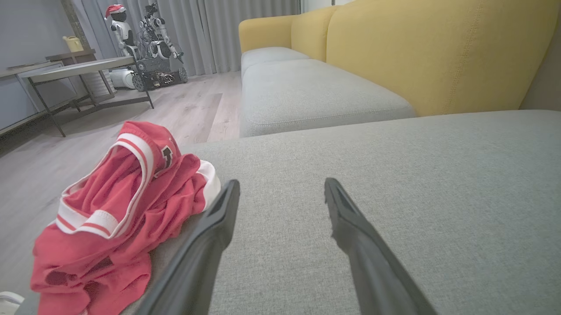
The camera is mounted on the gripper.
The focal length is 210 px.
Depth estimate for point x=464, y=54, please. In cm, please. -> approx. 55.4 cm
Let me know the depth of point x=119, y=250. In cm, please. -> approx. 19.6 cm
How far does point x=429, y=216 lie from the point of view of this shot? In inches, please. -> approx. 9.2 in
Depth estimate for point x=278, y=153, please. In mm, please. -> approx. 382 mm
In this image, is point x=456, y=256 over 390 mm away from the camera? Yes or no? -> no
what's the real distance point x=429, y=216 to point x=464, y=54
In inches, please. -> approx. 23.0 in
